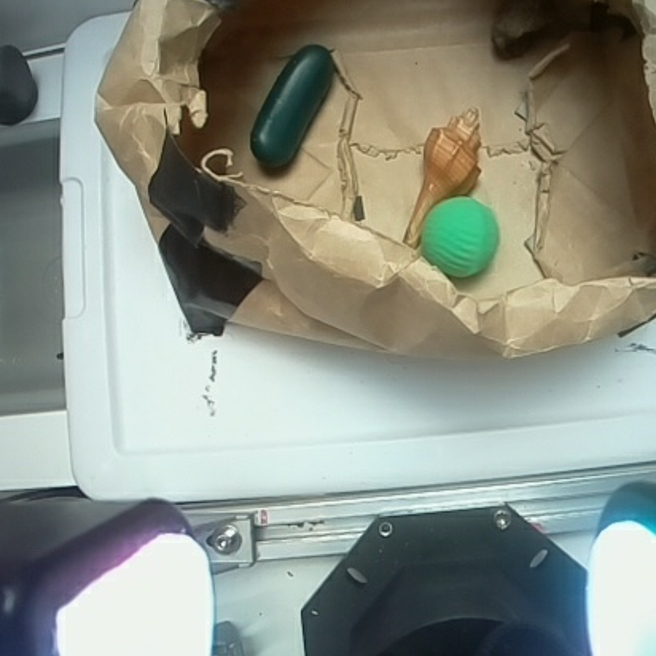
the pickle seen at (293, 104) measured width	27 millimeters
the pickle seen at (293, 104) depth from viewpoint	273 millimeters
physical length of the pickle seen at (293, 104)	73 millimeters
